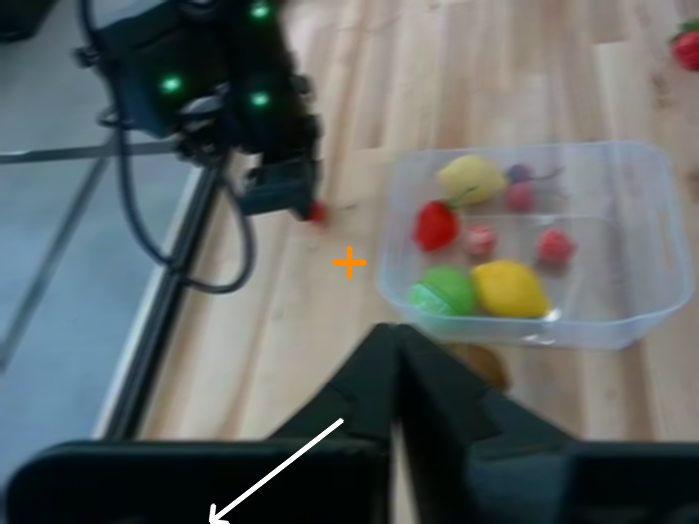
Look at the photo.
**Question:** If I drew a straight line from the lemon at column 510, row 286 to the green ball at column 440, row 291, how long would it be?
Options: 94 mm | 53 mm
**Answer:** 53 mm

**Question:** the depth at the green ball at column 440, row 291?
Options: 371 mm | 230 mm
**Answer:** 371 mm

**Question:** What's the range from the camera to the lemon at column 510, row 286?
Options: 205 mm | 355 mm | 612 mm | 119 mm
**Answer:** 355 mm

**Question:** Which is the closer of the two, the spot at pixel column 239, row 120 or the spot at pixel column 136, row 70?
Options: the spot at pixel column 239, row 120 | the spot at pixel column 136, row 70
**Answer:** the spot at pixel column 136, row 70

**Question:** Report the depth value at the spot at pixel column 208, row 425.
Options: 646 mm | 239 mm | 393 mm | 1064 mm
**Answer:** 393 mm

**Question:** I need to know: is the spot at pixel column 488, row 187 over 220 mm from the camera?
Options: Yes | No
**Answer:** Yes

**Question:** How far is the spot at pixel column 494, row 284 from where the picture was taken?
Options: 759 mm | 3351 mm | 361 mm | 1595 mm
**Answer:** 361 mm

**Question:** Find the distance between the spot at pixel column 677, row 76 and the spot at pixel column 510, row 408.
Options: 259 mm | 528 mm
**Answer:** 528 mm

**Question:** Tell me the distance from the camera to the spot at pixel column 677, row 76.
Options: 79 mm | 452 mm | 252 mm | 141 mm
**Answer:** 452 mm

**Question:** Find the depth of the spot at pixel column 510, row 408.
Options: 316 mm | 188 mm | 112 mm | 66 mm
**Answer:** 66 mm

